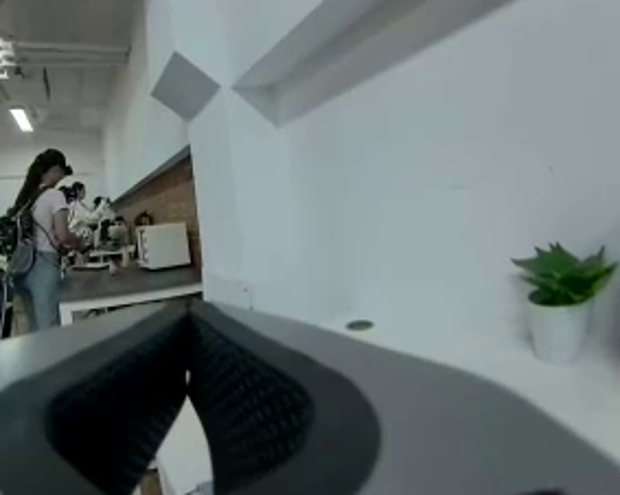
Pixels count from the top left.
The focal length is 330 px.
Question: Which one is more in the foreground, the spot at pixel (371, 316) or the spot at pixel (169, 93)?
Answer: spot at pixel (371, 316)

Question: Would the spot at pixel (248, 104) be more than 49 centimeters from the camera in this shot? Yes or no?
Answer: yes

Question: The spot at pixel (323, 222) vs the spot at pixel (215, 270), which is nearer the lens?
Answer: spot at pixel (323, 222)

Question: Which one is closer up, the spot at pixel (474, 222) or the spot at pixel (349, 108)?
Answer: spot at pixel (474, 222)

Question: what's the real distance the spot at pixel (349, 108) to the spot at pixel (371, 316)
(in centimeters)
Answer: 52.6

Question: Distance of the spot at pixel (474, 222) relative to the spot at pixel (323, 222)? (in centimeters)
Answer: 44.0

